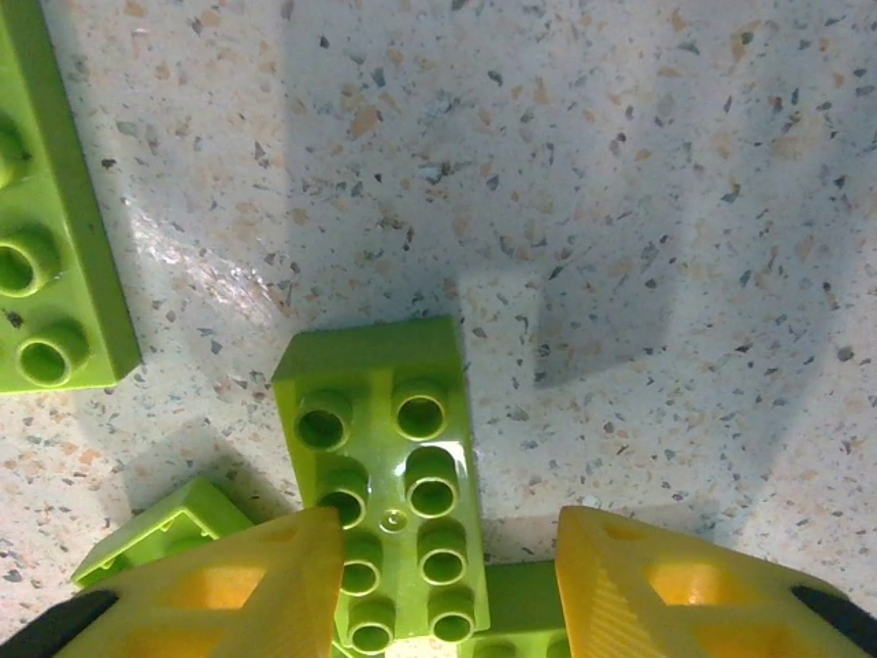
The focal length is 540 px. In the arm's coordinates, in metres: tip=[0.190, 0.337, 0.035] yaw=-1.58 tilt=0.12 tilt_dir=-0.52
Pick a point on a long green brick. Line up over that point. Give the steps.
Long green brick: pixel (41, 233)
Going straight down, the gripper lands at: (446, 516)
Error right in the picture ≈ -0.063 m
Error up in the picture ≈ 0.051 m
Picture right, in the arm's axes = (cos(yaw), sin(yaw)) = (cos(-1.58), sin(-1.58)) = (-0.009, -1.000)
Picture up, in the arm's axes = (-sin(yaw), cos(yaw)) = (1.000, -0.009)
Move = error right × picture right + error up × picture up = -0.063 × (-0.009, -1.000) + 0.051 × (1.000, -0.009) = (0.052, 0.063) m
Target = tip + move = (0.190, 0.337) + (0.052, 0.063) = (0.242, 0.400) m
Length of the move = √(0.052² + 0.063²) = 0.082 m
Already lined up (within 0.02 m)? 0.082 ≥ 0.02, so no
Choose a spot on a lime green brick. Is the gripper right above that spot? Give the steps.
Lime green brick: pixel (391, 480)
Going straight down, the gripper lands at: (446, 516)
Error right in the picture ≈ -0.009 m
Error up in the picture ≈ 0.007 m
Picture right, in the arm's axes = (cos(yaw), sin(yaw)) = (cos(-1.58), sin(-1.58)) = (-0.009, -1.000)
Picture up, in the arm's axes = (-sin(yaw), cos(yaw)) = (1.000, -0.009)
Move = error right × picture right + error up × picture up = -0.009 × (-0.009, -1.000) + 0.007 × (1.000, -0.009) = (0.007, 0.009) m
Target = tip + move = (0.190, 0.337) + (0.007, 0.009) = (0.197, 0.346) m
Length of the move = √(0.007² + 0.009²) = 0.011 m
Lined up (within 0.02 m)? 0.011 < 0.02, so yes
